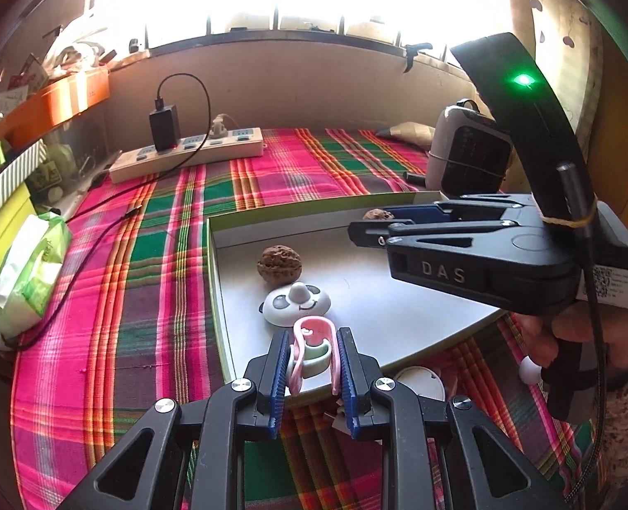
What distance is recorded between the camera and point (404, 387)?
0.240 ft

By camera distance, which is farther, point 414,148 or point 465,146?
point 414,148

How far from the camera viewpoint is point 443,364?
0.502ft

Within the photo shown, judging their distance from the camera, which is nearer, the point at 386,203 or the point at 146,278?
the point at 146,278

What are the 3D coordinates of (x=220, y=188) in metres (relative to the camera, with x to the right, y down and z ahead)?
(-0.111, -0.080, 0.285)

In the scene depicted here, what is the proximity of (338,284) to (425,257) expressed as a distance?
108 millimetres

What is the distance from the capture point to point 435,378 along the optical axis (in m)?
0.116

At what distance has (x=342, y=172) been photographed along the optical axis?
13.16 inches

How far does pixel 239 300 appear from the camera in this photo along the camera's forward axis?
17.7cm

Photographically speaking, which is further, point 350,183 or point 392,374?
point 350,183

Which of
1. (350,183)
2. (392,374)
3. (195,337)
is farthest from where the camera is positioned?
(350,183)

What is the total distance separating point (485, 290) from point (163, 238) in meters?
0.255

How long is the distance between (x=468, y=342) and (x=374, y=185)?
223 mm

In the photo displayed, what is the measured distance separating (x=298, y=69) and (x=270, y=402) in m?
0.573

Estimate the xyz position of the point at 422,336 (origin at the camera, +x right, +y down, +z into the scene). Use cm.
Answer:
(8.0, 5.9, 16.9)

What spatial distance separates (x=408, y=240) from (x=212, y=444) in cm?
10.2

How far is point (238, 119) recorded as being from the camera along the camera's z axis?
476 mm

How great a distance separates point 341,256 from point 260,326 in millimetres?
92

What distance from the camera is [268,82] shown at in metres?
0.443

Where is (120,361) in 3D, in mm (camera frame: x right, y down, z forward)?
(-138, 73, 132)

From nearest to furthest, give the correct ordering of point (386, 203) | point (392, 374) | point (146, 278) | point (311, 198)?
point (392, 374) → point (146, 278) → point (386, 203) → point (311, 198)

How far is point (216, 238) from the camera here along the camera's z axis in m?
0.203

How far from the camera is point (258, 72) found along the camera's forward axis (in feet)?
1.388
